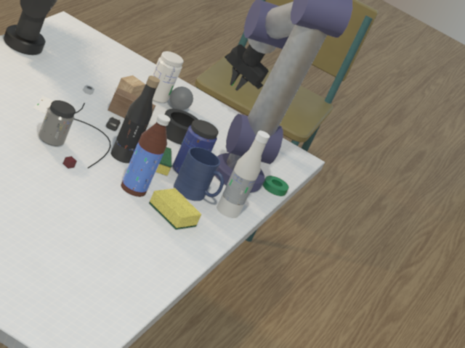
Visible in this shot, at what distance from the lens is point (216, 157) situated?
10.800 feet

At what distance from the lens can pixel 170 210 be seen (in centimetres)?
313.3

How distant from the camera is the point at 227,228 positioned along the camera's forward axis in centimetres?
323.3

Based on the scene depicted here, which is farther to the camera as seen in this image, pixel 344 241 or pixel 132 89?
pixel 344 241

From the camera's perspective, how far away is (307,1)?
3.144 metres

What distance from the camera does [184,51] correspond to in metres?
5.975

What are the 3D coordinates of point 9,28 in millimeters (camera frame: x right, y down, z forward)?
(-609, -397, 3621)

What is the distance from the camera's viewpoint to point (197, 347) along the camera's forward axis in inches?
159.69

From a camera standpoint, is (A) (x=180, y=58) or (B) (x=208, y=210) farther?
(A) (x=180, y=58)

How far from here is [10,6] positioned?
564.0 cm

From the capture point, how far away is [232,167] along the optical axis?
134.91 inches

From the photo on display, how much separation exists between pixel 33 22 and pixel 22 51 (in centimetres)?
8.6

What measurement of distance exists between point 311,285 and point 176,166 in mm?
1412

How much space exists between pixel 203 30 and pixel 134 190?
3182mm

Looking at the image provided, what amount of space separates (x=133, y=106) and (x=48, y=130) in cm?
21.5

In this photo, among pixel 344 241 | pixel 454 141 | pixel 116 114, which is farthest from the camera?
pixel 454 141

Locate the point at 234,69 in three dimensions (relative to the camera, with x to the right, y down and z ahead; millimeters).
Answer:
(5, -285, 3637)
